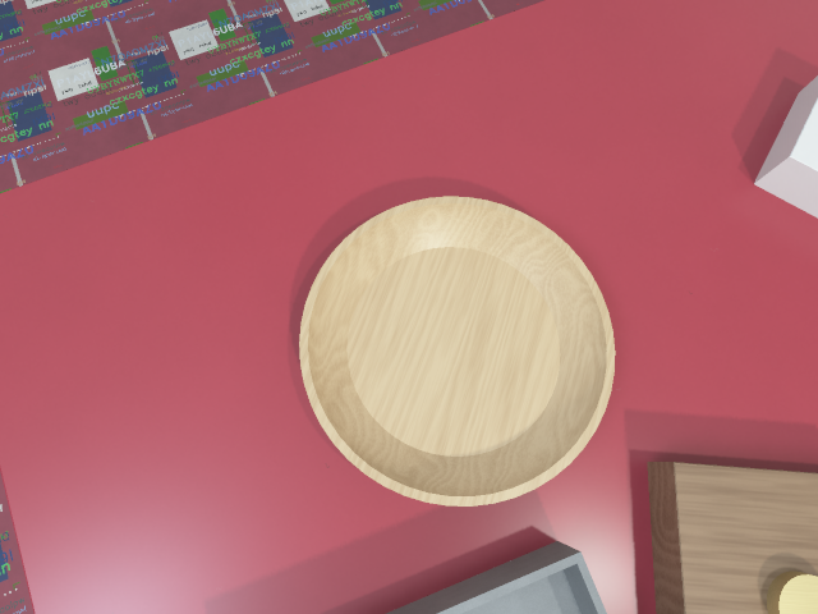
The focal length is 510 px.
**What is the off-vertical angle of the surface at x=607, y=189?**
90°

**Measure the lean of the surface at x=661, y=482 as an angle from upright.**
0°

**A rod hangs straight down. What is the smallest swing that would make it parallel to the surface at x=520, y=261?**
51°

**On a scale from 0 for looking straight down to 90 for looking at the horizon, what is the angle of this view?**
17°

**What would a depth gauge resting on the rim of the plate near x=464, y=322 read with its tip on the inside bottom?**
2 centimeters

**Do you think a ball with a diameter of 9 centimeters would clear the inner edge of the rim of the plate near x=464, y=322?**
Yes

